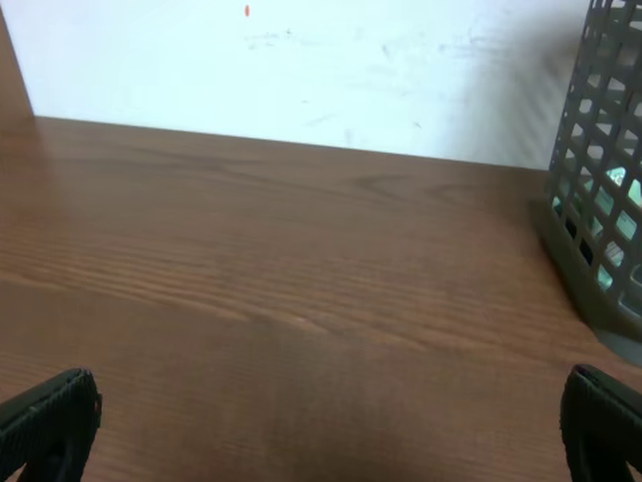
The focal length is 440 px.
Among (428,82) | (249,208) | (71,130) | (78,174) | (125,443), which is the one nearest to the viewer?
(125,443)

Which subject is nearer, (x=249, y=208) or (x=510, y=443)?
(x=510, y=443)

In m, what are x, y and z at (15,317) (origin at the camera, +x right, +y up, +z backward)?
(-0.232, -0.058, -0.317)

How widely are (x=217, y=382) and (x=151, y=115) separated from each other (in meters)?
0.477

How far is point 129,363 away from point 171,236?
0.505 feet

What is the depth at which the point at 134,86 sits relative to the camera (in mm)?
607

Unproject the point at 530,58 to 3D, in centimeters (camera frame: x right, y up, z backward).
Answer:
(24.6, 21.5, -51.8)

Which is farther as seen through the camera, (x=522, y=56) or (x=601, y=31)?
(x=522, y=56)

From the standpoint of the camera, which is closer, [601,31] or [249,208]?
[601,31]

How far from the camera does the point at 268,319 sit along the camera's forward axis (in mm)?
333

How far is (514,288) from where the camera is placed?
0.383m

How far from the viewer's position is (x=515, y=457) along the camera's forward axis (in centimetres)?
25.6

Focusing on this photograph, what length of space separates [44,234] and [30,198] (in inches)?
3.21

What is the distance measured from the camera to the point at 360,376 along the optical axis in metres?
0.295

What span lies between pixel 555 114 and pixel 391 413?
454 millimetres

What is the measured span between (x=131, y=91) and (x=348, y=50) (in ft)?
1.036

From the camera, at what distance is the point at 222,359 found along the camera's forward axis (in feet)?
0.982

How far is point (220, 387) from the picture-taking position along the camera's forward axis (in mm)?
281

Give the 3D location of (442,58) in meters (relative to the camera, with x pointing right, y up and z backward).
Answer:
(0.146, 0.222, -0.531)

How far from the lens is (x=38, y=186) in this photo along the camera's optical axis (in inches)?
18.84

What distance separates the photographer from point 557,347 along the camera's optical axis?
330 mm

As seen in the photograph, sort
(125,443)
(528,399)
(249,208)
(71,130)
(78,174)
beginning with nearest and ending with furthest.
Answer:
1. (125,443)
2. (528,399)
3. (249,208)
4. (78,174)
5. (71,130)

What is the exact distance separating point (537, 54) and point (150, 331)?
514 mm
